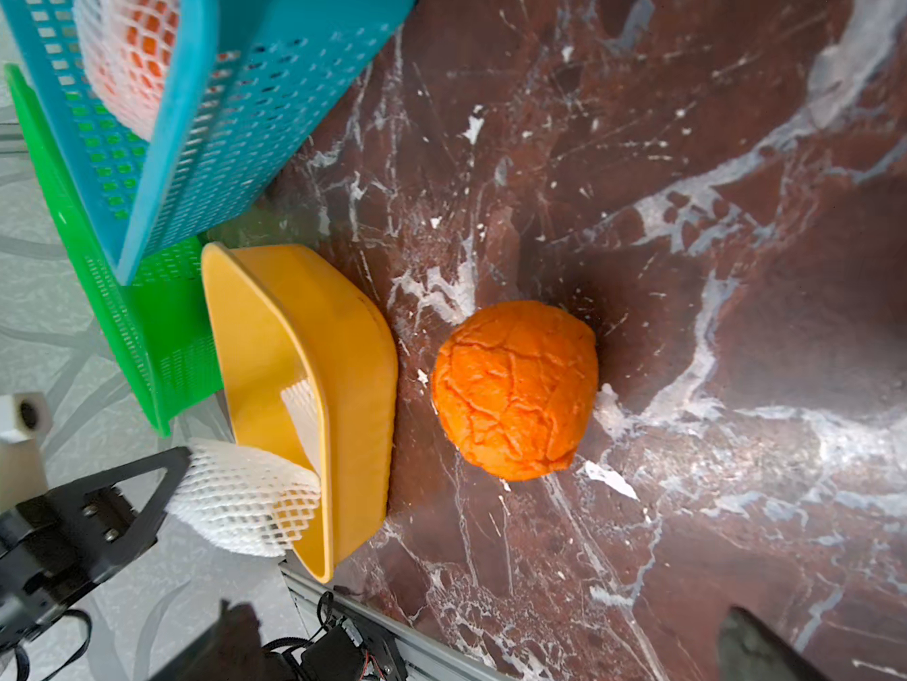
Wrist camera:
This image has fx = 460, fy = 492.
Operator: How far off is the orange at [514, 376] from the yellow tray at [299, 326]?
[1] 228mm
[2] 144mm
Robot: 2
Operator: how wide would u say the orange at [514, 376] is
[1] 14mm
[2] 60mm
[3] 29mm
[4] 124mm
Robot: 2
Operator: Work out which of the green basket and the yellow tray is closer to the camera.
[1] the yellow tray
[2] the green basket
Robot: 1
